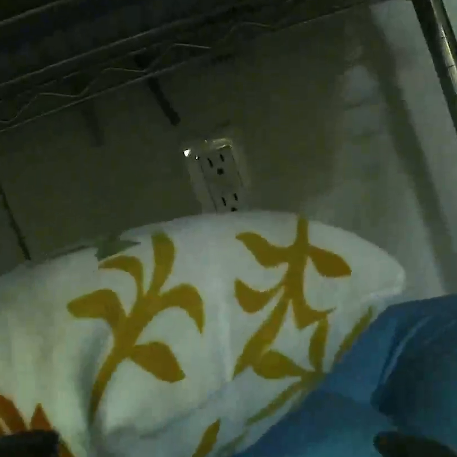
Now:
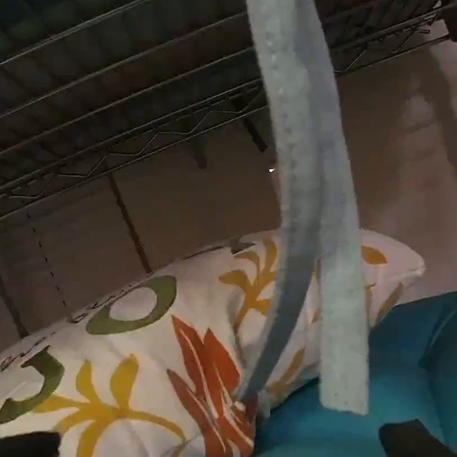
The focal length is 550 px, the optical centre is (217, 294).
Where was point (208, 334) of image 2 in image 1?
[37, 414]
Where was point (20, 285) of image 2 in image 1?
out of view
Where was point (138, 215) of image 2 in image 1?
[20, 201]
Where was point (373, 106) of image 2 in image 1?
[307, 76]
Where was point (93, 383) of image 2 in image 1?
out of view
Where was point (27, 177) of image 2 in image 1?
out of view
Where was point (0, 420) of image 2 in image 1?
out of view
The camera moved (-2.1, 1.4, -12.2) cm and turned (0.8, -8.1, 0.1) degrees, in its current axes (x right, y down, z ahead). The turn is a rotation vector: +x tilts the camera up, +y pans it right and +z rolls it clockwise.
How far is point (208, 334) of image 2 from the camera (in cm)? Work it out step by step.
Match in image 1: (37, 414)
Lens distortion: small
With the camera's turn undone = (37, 414) rotated by (-0.8, 8.1, -0.1) degrees = (120, 418)
Shift in x = 120 - 208 = -88 px
Pixels from centre = 120 - 217 = -97 px
Depth = (focal length · move right - pixels from centre · move ahead) / shift = (550 · (-2.1) - (-97) · (-12.2)) / (-88) = (-1155 - 1183.4) / (-88) = -2338.4 / (-88) = 26.6 cm
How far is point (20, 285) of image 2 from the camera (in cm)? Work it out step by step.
Match in image 1: out of view, so can't triangulate
Depth ≈ 74.4 cm
